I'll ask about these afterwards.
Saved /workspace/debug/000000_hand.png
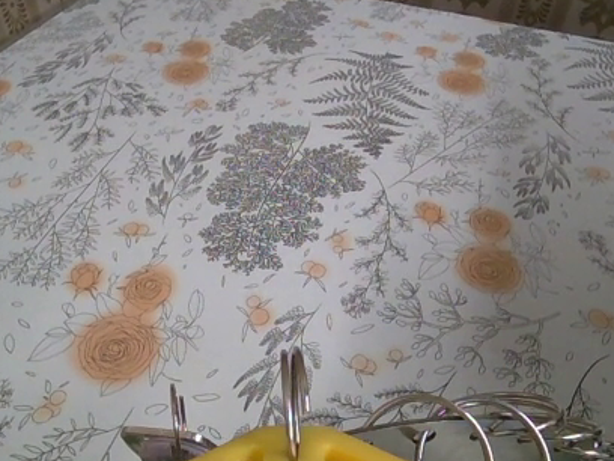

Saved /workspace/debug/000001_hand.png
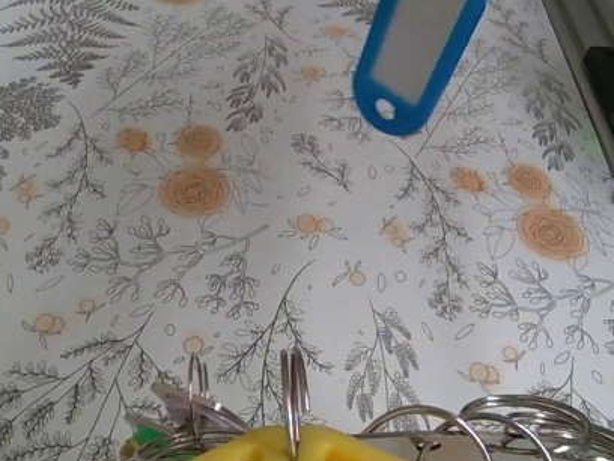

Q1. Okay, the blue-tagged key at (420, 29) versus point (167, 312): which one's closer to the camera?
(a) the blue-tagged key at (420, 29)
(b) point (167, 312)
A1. a

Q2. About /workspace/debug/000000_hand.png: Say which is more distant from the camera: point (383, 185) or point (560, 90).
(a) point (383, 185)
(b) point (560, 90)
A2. b

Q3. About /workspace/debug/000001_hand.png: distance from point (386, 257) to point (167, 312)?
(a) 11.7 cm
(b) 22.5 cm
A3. a

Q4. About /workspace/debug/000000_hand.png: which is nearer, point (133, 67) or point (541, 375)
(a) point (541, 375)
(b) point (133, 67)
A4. a

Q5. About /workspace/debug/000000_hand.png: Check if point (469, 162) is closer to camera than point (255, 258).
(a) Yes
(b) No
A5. b

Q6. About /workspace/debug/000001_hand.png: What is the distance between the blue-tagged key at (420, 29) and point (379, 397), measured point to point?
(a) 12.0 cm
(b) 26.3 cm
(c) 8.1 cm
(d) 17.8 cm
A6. d

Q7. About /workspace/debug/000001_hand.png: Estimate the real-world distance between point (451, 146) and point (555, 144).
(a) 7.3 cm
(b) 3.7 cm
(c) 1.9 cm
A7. a

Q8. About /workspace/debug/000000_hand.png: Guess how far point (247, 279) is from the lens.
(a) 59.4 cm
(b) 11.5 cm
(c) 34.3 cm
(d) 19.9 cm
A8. c

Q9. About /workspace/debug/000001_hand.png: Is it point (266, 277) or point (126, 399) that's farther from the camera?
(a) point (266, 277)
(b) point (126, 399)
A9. a

